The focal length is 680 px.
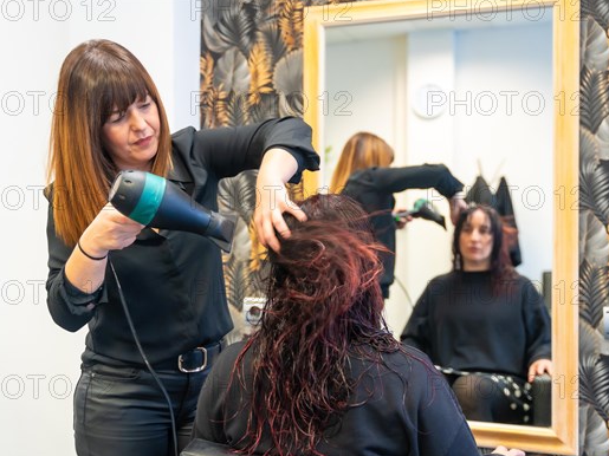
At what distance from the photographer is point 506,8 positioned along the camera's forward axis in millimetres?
2218

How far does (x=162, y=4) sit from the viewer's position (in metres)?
2.48

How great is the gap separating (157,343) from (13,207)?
1.12 metres

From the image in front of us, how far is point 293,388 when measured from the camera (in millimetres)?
1156

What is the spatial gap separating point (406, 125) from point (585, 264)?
2.44 ft

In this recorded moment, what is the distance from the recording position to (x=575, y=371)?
7.08ft

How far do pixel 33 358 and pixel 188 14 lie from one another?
141 cm

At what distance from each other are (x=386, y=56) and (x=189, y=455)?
5.40 feet

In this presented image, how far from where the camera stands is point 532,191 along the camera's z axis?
2198mm

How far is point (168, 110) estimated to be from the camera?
2474mm

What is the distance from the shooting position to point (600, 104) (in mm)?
2169

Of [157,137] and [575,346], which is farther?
[575,346]

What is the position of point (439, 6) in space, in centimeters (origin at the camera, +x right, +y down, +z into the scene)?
(46, -75, 229)

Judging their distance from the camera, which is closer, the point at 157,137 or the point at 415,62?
the point at 157,137

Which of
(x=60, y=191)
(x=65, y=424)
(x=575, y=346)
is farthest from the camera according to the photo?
(x=65, y=424)

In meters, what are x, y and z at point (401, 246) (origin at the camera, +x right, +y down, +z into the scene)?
(0.33, 0.06, 2.32)

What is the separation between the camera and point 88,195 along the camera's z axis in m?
1.53

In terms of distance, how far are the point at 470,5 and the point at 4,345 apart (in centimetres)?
197

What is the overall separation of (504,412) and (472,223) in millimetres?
634

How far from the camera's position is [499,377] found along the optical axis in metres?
2.23

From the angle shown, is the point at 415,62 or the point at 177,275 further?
the point at 415,62

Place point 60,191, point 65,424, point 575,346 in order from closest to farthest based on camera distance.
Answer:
point 60,191, point 575,346, point 65,424

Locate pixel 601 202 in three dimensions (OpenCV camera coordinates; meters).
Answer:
(0.95, -0.08, 2.17)
